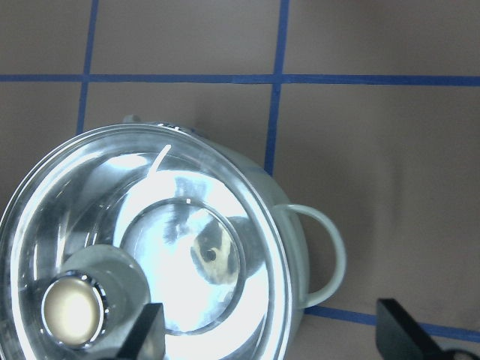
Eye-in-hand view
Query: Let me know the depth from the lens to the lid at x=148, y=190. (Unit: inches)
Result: 13 inches
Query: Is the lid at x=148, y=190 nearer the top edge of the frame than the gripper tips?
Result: yes
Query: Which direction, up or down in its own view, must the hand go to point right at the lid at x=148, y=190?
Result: up
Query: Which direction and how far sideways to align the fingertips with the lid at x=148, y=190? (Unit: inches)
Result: 4 inches left
